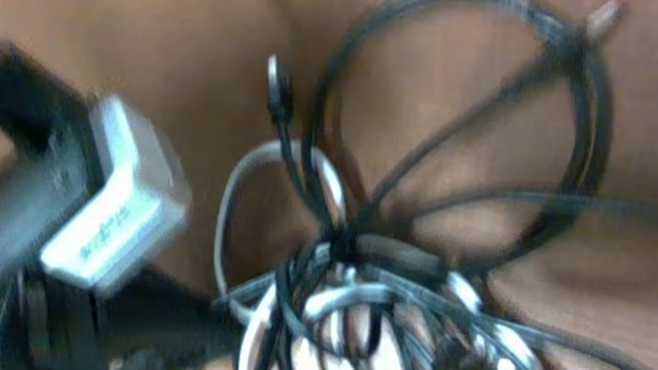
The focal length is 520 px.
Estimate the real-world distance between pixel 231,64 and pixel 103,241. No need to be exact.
0.16 meters

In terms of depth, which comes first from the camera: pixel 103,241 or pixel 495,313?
pixel 103,241

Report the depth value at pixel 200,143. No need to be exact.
0.27 meters

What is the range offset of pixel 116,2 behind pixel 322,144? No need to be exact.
0.08 meters

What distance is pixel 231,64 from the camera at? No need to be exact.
0.27 meters

